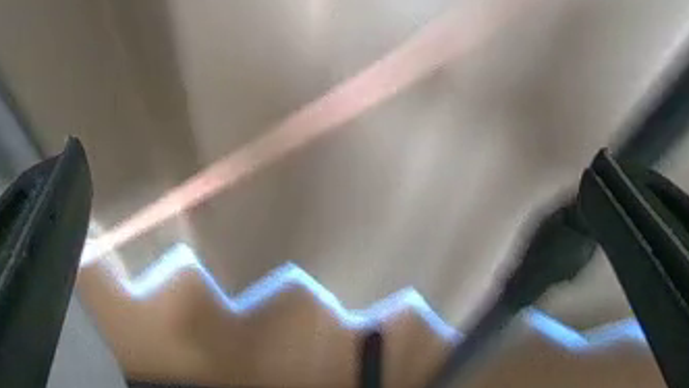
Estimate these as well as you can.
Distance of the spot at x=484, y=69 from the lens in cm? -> 56.0 cm.
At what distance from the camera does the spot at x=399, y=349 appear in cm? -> 107.6 cm.
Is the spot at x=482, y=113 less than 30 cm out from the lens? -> No.
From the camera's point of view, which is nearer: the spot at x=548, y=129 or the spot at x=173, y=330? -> The spot at x=548, y=129.
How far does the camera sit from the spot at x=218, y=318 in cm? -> 105.2 cm.
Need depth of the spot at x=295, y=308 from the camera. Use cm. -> 108.0 cm.
